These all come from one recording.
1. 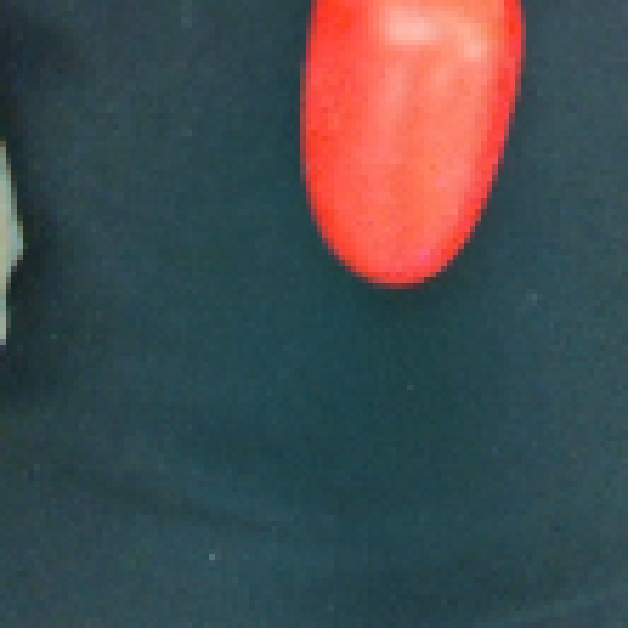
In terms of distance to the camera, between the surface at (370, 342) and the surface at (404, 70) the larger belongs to the surface at (370, 342).
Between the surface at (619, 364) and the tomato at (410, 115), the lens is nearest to the tomato at (410, 115).
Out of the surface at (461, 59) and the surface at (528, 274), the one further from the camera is the surface at (528, 274).
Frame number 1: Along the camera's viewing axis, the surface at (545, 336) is 20.6 centimeters out.
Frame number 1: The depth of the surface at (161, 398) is 21.5 centimeters.
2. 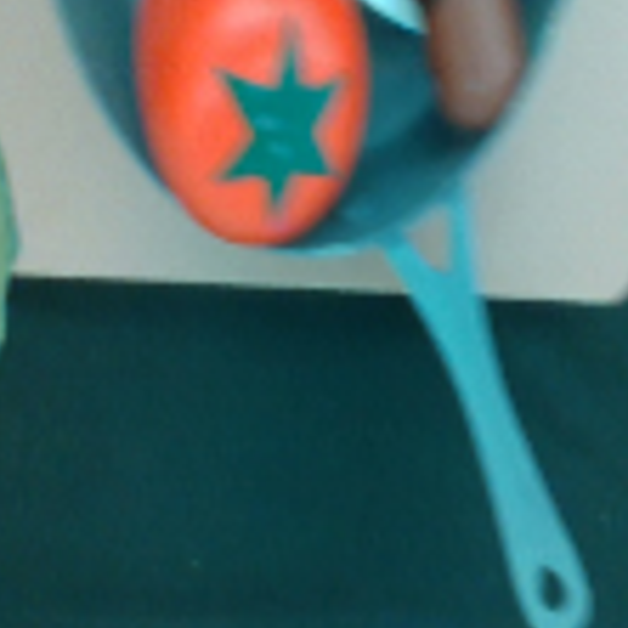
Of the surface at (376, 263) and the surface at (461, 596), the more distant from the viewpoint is the surface at (461, 596).
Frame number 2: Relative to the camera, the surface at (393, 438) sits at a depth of 26.6 centimeters.
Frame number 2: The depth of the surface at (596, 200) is 21.2 centimeters.
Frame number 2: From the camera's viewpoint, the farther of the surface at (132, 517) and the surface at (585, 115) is the surface at (132, 517).
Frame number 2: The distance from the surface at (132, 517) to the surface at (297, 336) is 8.7 centimeters.
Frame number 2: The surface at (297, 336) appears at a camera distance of 25.2 centimeters.
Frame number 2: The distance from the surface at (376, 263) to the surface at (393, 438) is 6.7 centimeters.
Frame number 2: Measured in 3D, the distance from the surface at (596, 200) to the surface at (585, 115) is 2.0 centimeters.
